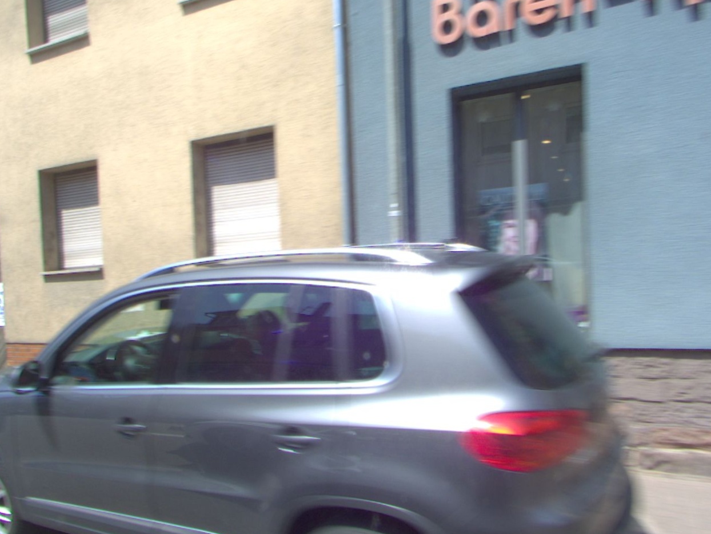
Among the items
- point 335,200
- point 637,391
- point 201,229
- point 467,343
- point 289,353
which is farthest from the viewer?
point 201,229

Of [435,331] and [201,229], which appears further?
[201,229]

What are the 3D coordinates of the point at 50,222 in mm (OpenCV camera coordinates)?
(-3944, -546, 7259)

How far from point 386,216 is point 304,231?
0.87 metres

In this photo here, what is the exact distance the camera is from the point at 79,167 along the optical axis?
7.11m

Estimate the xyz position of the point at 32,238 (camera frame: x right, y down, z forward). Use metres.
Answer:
(-4.17, -0.35, 7.25)

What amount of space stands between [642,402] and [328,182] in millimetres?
3207

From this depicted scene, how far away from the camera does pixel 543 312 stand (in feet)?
7.89

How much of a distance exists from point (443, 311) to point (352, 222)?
3.21 m

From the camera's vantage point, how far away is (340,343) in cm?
221

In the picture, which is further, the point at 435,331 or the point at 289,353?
the point at 289,353

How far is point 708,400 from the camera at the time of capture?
160 inches

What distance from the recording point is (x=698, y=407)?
161 inches

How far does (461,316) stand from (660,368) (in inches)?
115

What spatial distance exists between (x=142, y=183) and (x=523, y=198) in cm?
418

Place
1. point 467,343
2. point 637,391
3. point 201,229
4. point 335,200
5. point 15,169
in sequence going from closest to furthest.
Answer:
point 467,343, point 637,391, point 335,200, point 201,229, point 15,169

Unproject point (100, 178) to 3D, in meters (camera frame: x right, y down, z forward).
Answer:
(-3.19, -1.05, 7.06)

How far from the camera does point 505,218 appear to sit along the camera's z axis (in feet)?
17.1

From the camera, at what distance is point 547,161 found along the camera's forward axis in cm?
507

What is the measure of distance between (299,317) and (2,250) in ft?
22.7

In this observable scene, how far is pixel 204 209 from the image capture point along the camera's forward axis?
6.21 meters

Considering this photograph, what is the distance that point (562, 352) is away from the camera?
6.93ft

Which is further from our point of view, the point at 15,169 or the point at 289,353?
the point at 15,169
